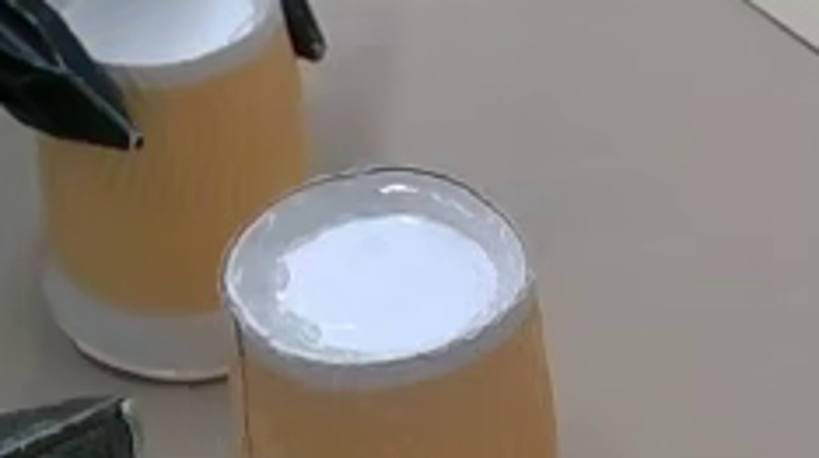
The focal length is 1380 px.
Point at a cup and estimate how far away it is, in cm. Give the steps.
Pixel: (176, 12)
Edges: (39, 158), (305, 153)
Size in the image = √((305 − 39)² + (158 − 153)²) = 266 px
True size ≈ 6.0 cm
Depth = focal length × true size ÷ size in the image = 1380 × 6.0 ÷ 266 = 31.1 cm
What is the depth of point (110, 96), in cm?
28.1
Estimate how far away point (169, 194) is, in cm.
30.4
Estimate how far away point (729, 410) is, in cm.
32.7
